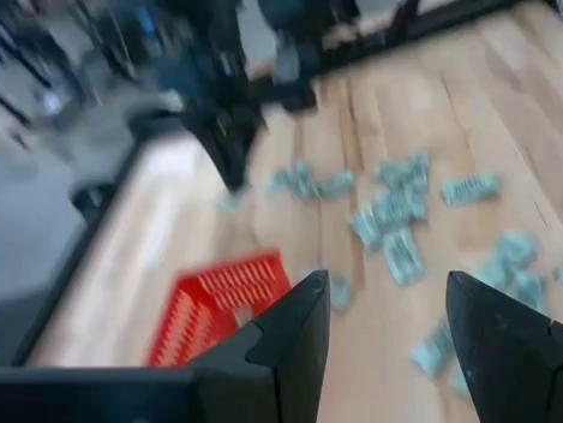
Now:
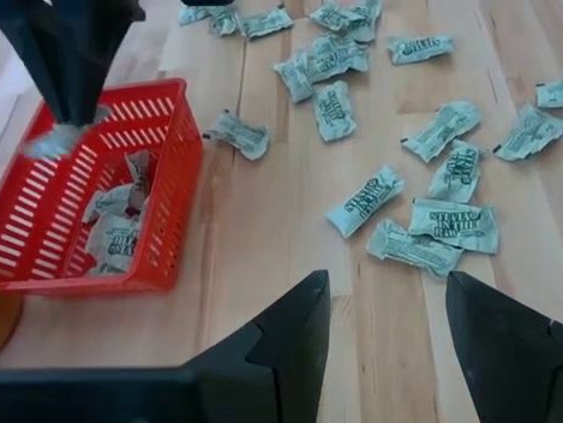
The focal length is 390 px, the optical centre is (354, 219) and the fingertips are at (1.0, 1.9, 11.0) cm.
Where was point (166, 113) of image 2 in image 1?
[263, 276]
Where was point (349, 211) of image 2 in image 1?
[429, 350]
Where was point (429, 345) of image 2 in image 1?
out of view
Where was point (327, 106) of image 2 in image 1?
[395, 251]
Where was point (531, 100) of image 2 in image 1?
out of view
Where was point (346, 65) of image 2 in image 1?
[407, 212]
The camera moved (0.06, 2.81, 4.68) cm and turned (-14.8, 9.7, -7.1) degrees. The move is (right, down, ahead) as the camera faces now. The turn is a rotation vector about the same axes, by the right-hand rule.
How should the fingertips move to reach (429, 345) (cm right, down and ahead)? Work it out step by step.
Same point in image 1: out of view, so can't triangulate
Depth ≈ 22.1 cm
Right of the camera = (x − centre x) × depth ÷ focal length = (429 − 354) × 22.1 ÷ 390 = 4.2 cm
Down from the camera = (y − centre y) × depth ÷ focal length = (345 − 219) × 22.1 ÷ 390 = 7.1 cm
Offset = (right, down, depth) − fingertips = (4.2, 7.1, 22.1) − (1.0, 1.9, 11.0) = (3.2, 5.2, 11.1) cm
Between the fingers? no
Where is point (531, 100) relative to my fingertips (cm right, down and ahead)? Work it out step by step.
Same point in image 1: out of view, so can't triangulate
Depth ≈ 29.4 cm
Right of the camera ≈ 13.5 cm
Down from the camera ≈ -9.1 cm
Offset = (right, down, depth) − fingertips = (13.5, -9.1, 29.4) − (1.0, 1.9, 11.0) = (12.5, -11.0, 18.4) cm
Between the fingers? no
